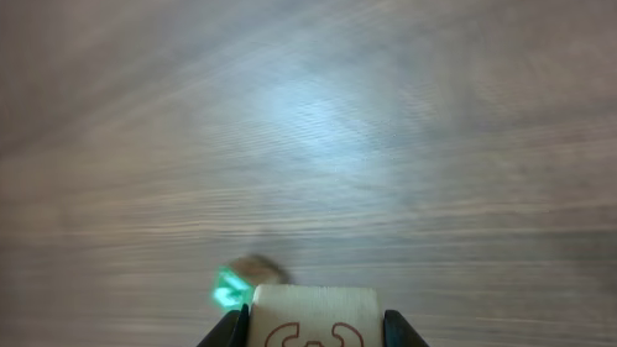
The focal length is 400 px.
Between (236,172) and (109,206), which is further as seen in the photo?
(109,206)

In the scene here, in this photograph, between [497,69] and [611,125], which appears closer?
[611,125]

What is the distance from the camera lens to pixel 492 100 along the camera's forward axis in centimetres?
20.0

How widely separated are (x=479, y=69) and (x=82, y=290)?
1.380 feet

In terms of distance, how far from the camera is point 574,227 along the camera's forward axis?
0.186 metres

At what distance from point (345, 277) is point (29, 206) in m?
0.397

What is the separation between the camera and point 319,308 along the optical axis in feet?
0.296

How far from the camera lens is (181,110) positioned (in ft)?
1.028

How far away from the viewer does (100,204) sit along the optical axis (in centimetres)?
38.1

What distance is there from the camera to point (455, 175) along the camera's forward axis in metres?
0.212

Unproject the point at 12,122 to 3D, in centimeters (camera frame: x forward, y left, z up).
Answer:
(45.5, 33.4, 5.7)

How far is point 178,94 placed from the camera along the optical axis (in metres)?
0.313

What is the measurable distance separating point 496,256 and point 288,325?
0.156 m

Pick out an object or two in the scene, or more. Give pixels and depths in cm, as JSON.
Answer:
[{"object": "red-printed cube", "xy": [312, 345], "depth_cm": 8.3}]

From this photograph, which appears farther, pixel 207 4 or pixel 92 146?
pixel 92 146

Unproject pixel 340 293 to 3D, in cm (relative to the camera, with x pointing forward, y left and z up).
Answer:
(9.4, -0.8, -2.8)

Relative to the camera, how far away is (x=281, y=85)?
26.3 cm

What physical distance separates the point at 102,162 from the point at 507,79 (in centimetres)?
34.2
